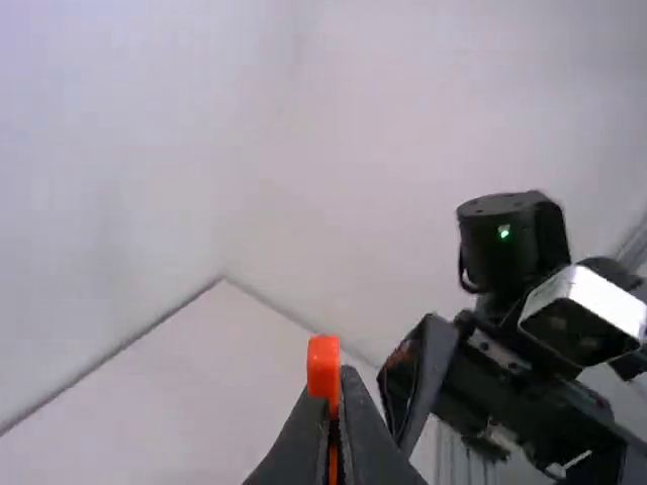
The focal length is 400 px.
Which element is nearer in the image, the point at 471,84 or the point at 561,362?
the point at 561,362

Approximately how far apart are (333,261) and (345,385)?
92.6 centimetres

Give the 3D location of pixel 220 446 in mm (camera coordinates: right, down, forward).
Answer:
(-192, 346, 677)

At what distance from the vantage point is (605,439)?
0.704ft

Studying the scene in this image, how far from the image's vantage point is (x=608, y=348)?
19.0 centimetres

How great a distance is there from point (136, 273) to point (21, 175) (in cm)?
32.2

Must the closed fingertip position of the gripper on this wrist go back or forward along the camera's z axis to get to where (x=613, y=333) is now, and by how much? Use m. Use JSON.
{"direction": "forward", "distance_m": 0.088}

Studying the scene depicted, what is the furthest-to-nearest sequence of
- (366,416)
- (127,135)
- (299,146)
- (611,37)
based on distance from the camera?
(299,146), (611,37), (127,135), (366,416)

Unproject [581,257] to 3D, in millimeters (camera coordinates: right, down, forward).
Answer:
(530, 23, 832)

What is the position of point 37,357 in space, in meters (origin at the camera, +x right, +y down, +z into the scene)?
(-0.428, 0.161, 0.568)

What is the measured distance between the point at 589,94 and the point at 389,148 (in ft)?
1.287

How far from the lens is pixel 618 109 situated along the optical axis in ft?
2.408

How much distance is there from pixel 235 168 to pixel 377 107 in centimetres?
33.6

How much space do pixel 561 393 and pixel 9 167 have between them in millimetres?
507

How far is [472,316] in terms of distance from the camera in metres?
0.242

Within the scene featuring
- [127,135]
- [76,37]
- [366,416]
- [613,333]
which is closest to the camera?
[366,416]

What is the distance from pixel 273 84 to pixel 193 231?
348 mm

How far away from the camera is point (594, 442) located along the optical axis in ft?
0.716

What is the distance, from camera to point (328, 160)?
3.044 feet

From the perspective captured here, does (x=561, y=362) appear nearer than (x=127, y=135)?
Yes

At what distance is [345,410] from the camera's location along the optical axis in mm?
71

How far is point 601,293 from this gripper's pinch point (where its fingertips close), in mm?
157

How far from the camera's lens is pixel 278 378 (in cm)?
87.3

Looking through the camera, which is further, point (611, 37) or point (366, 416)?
point (611, 37)

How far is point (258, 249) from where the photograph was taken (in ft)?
3.465

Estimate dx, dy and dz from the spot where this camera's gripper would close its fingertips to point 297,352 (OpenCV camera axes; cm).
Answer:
(-8.6, 22.7, 88.0)

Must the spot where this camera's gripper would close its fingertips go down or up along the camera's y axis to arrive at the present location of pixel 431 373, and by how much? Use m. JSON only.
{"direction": "down", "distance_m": 0.031}
